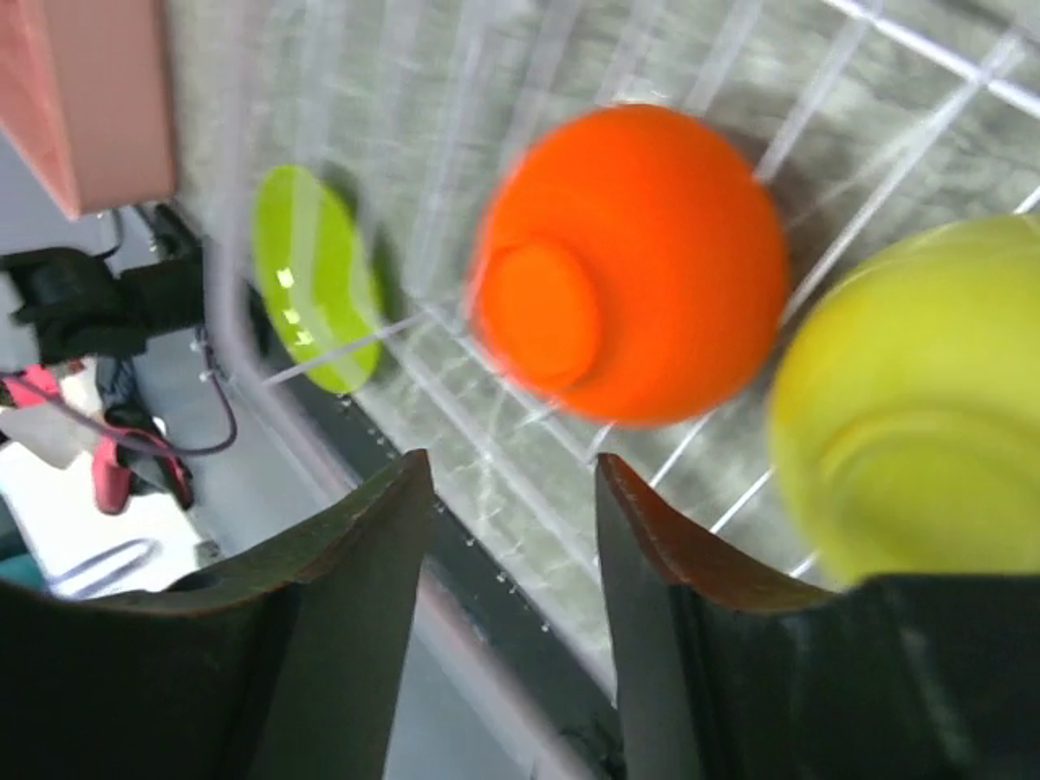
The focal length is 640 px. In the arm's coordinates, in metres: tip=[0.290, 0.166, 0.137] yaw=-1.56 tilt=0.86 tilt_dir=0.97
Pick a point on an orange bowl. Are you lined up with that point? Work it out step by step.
Orange bowl: at (629, 277)
Going straight down, the gripper lands at: (665, 382)
Error right in the picture ≈ -0.010 m
Error up in the picture ≈ 0.032 m
Picture right, in the arm's axes = (cos(yaw), sin(yaw)) = (cos(-1.56), sin(-1.56)) = (0.011, -1.000)
Picture up, in the arm's axes = (-sin(yaw), cos(yaw)) = (1.000, 0.011)
Move = error right × picture right + error up × picture up = -0.010 × (0.011, -1.000) + 0.032 × (1.000, 0.011) = (0.032, 0.010) m
Target = tip + move = (0.290, 0.166) + (0.032, 0.010) = (0.322, 0.176) m
Distance to move = √(0.032² + 0.010²) = 0.034 m
Lined up (within 0.02 m)? 0.034 ≥ 0.02, so no
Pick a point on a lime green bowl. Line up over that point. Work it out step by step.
Lime green bowl: at (904, 405)
Going straight down, the gripper lands at: (665, 382)
Error right in the picture ≈ 0.066 m
Error up in the picture ≈ 0.020 m (measured in the arm's xy plane; from this camera angle, the point appears below the landing spot)
Picture right, in the arm's axes = (cos(yaw), sin(yaw)) = (cos(-1.56), sin(-1.56)) = (0.011, -1.000)
Picture up, in the arm's axes = (-sin(yaw), cos(yaw)) = (1.000, 0.011)
Move = error right × picture right + error up × picture up = 0.066 × (0.011, -1.000) + 0.020 × (1.000, 0.011) = (0.021, -0.066) m
Target = tip + move = (0.290, 0.166) + (0.021, -0.066) = (0.311, 0.100) m
Distance to move = √(0.021² + (-0.066)²) = 0.069 m
Lined up before moving (within 0.02 m)? 0.069 ≥ 0.02, so no
